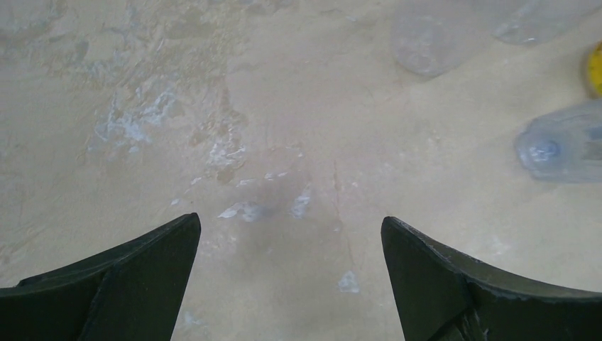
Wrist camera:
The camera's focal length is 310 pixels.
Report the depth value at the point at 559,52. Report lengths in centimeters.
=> I'd estimate 26 cm.
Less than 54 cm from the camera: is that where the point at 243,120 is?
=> Yes.
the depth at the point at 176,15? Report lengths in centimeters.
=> The point at 176,15 sits about 25 cm away.
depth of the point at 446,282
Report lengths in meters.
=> Looks like 0.08 m.
